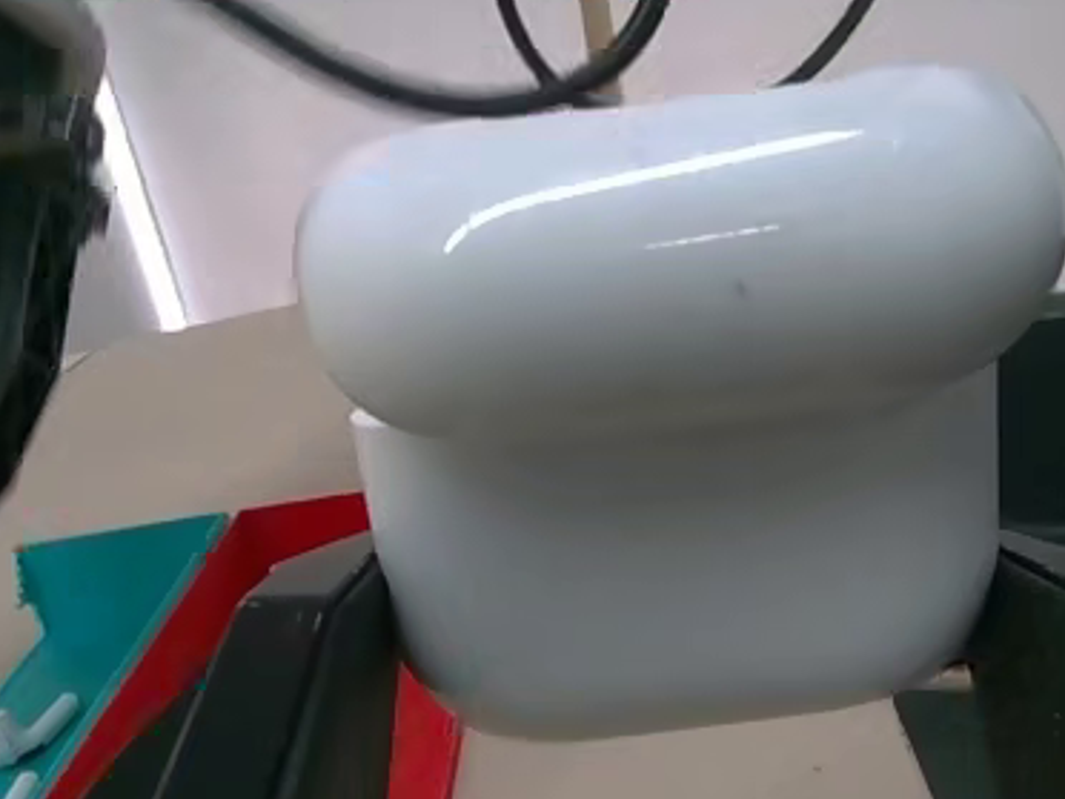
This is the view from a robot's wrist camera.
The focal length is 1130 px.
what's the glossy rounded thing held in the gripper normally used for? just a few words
storing and charging wireless earbuds
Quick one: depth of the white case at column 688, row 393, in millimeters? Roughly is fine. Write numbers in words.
seventy-three millimetres
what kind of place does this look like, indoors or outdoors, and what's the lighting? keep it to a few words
indoors, with a bright strip light
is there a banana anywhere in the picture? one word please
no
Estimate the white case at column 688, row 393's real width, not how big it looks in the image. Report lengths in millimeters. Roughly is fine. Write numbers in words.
forty-eight millimetres
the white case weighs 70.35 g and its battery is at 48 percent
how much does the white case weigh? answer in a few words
70.35 g
